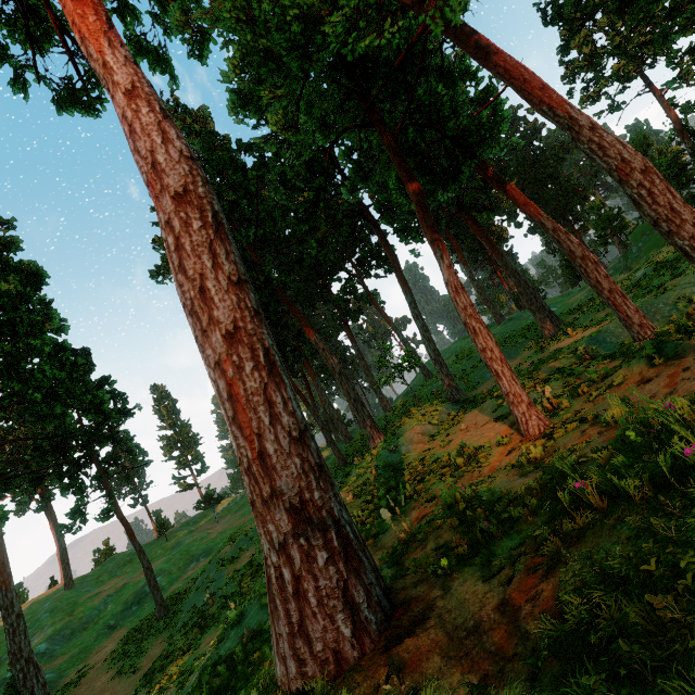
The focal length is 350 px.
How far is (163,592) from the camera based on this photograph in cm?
3231

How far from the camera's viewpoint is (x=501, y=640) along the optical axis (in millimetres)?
2920

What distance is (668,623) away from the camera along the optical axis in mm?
1998

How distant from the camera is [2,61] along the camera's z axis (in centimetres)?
1421

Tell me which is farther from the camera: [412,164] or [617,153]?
[412,164]

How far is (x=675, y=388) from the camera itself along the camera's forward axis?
6660mm

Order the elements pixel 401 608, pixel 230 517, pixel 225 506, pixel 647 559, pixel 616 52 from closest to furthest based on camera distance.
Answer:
pixel 647 559
pixel 401 608
pixel 616 52
pixel 230 517
pixel 225 506

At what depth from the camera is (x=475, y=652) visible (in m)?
2.98

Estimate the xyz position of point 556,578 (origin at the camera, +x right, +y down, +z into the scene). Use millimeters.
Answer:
(1858, 2051, 3088)

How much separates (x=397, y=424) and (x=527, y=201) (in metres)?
14.2

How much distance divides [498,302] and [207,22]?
73.0 m

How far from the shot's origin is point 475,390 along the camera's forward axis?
26.6 metres

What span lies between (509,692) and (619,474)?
7.80 ft

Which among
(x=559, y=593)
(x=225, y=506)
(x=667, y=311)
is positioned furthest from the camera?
(x=225, y=506)

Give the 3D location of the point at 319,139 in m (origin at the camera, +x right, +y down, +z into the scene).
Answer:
(-1.07, -8.03, 13.42)

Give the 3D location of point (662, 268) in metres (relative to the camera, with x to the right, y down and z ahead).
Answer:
(19.73, -4.92, 21.73)

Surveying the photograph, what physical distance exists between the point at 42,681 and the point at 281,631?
19210 mm

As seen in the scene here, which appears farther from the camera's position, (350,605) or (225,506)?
(225,506)

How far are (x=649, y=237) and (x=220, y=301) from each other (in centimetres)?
4128

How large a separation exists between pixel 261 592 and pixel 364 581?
8.42m

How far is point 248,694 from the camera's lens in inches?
188

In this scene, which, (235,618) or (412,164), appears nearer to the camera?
(235,618)

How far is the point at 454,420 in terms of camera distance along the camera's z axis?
17078 millimetres
